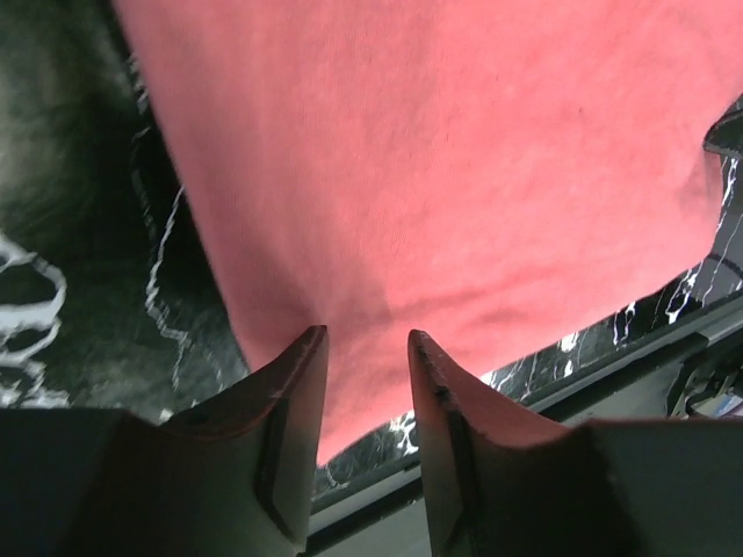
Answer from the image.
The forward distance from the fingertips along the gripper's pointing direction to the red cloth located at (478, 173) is 4.5 cm.
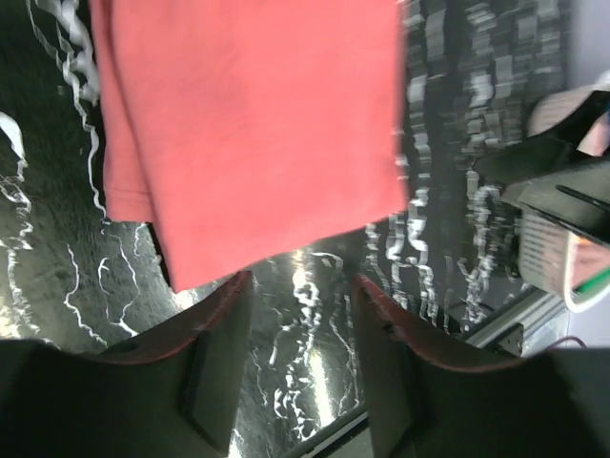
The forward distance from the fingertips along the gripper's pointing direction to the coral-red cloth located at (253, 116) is 16.7 cm.
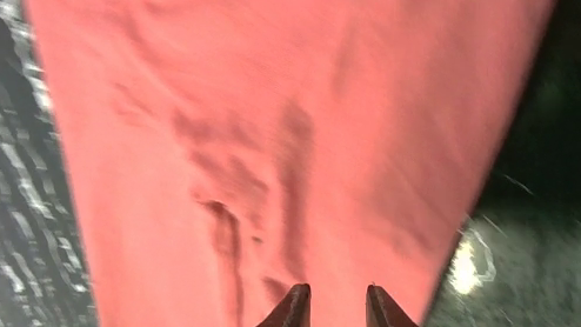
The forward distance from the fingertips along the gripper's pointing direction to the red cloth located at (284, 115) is 6.2 cm.
